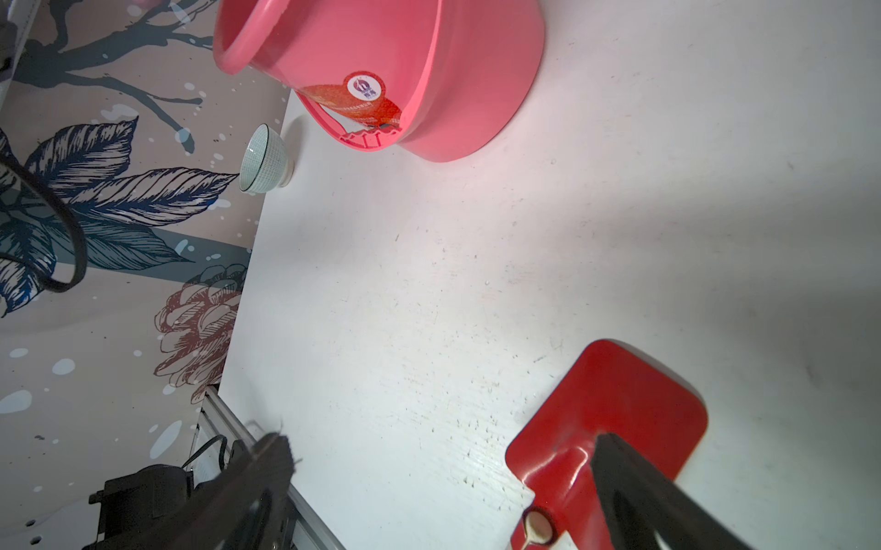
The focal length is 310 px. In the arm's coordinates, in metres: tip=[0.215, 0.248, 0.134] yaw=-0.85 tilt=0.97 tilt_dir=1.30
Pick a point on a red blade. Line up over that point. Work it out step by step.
Red blade: at (605, 419)
Where the gripper would land: (561, 416)
Offset right in the image: about 0.021 m
Offset up in the image: about 0.000 m
Image right, in the arm's axes = (cos(yaw), sin(yaw)) = (cos(-0.85), sin(-0.85)) = (0.660, -0.751)
Image up, in the arm's axes = (-sin(yaw), cos(yaw)) = (0.751, 0.660)
Move = offset right * image right + offset up * image up = 0.021 * (0.660, -0.751) + 0.000 * (0.751, 0.660) = (0.014, -0.016) m
Goal = tip + move = (0.215, 0.248) + (0.014, -0.016) = (0.229, 0.232) m
Length of the move = sqrt(0.014^2 + (-0.016)^2) = 0.021 m
Lined up before moving (within 0.02 m)? 0.021 >= 0.02, so no
